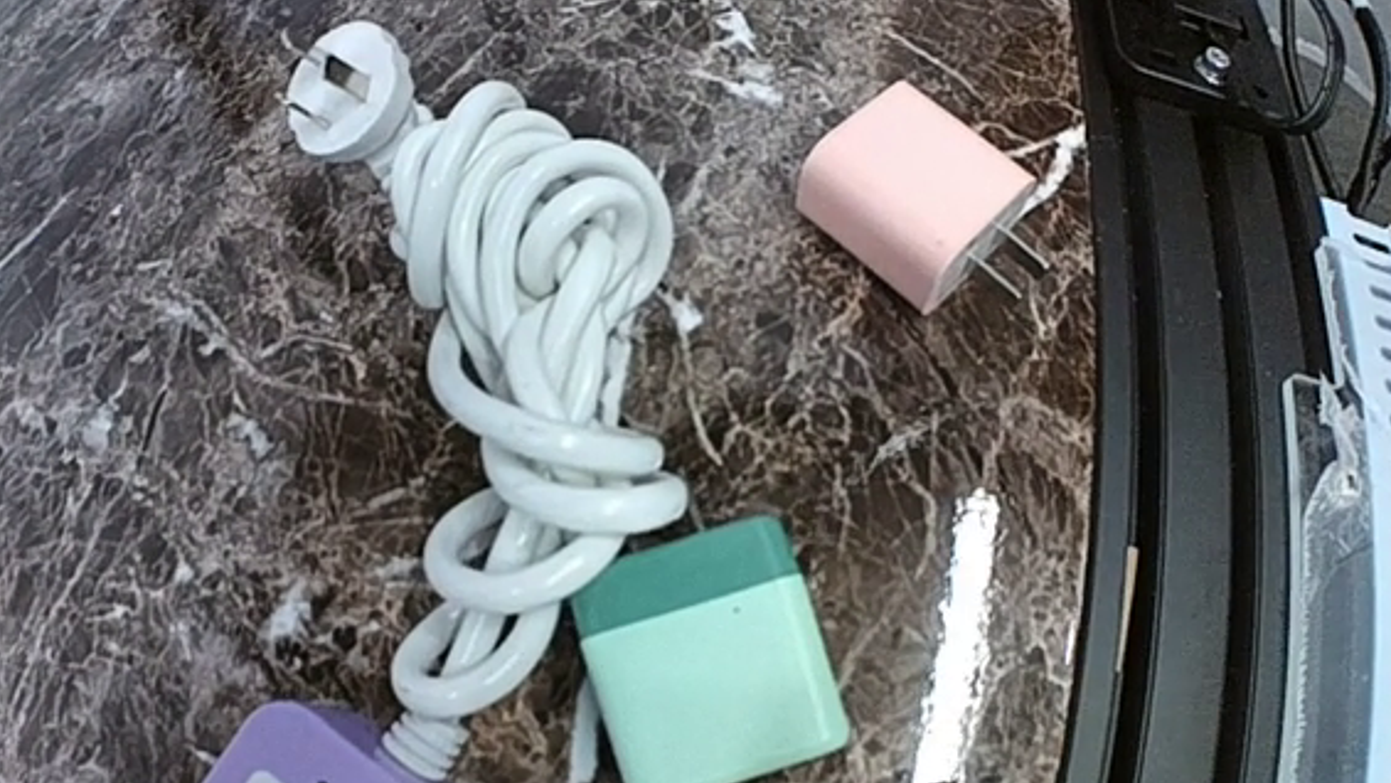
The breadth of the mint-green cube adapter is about four centimetres.
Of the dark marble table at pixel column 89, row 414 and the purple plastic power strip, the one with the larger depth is the dark marble table.
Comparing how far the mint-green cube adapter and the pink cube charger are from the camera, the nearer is the mint-green cube adapter.
